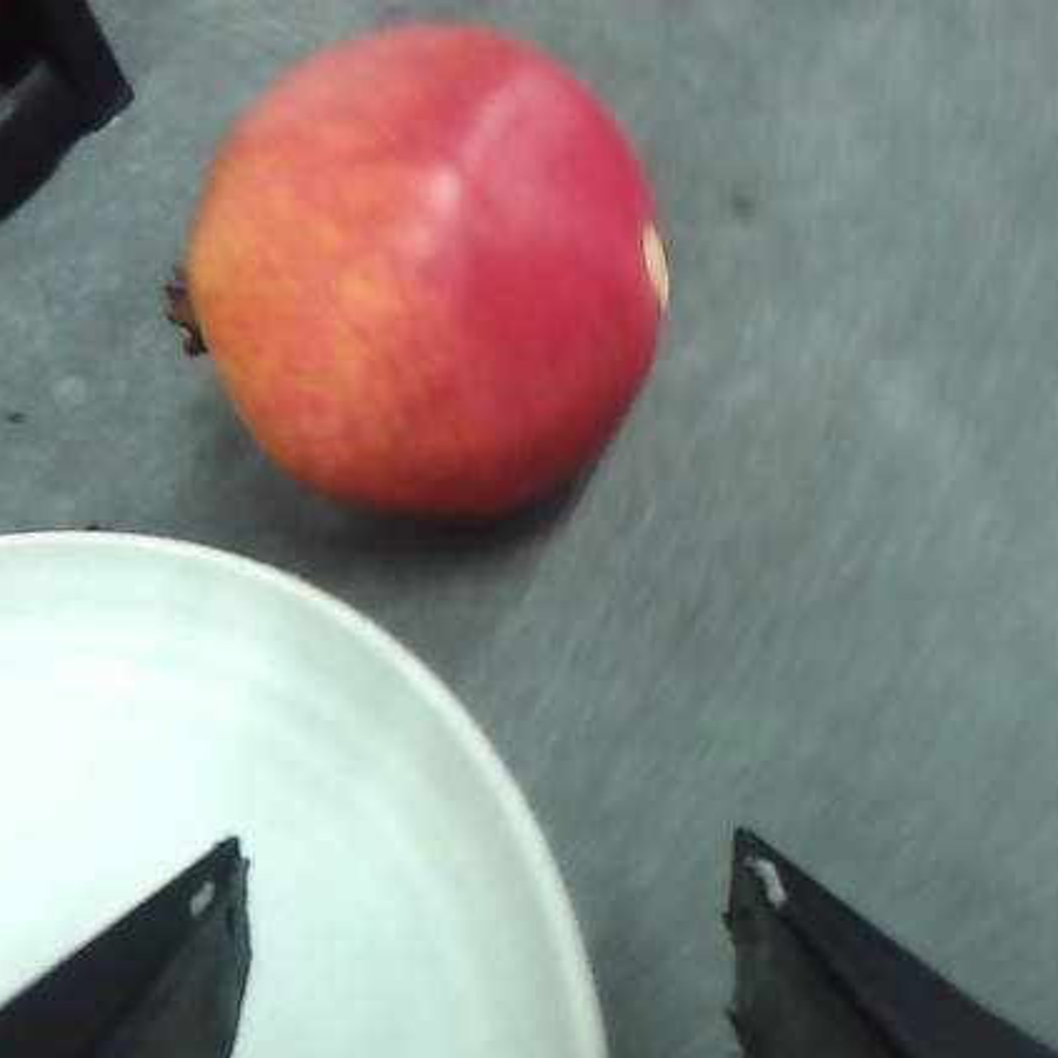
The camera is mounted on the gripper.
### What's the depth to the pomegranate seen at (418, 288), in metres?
About 0.168 m.

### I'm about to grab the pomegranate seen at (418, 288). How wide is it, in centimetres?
About 7.8 cm.

